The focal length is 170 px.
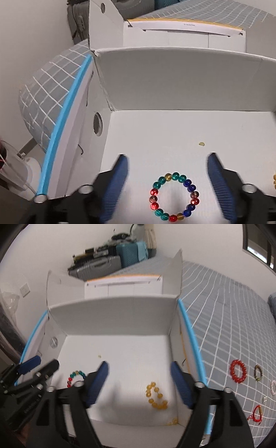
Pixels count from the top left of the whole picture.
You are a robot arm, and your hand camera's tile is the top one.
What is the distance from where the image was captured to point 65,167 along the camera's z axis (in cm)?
13.5

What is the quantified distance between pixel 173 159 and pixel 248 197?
0.546 feet

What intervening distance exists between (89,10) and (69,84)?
0.20 meters

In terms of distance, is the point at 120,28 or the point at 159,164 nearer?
the point at 159,164

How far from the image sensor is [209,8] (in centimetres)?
76.4

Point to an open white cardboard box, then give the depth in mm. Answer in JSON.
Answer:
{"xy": [195, 130], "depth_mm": 247}

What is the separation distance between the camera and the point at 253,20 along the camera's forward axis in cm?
66.6

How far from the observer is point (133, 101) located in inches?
10.60

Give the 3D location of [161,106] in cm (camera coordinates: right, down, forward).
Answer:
(4.0, -0.8, 27.5)

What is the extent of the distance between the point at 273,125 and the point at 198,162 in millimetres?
172

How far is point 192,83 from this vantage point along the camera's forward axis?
229 mm

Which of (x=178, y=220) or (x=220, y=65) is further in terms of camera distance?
(x=220, y=65)

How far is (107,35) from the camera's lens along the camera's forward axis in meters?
0.27

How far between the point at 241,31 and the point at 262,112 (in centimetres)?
26.3

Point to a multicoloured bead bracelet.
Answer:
(174, 197)

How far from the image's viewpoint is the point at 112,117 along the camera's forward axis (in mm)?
282

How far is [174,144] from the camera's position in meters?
0.24

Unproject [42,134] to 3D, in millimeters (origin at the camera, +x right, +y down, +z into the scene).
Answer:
(-208, 45, 311)

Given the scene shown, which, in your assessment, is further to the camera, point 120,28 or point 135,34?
point 135,34
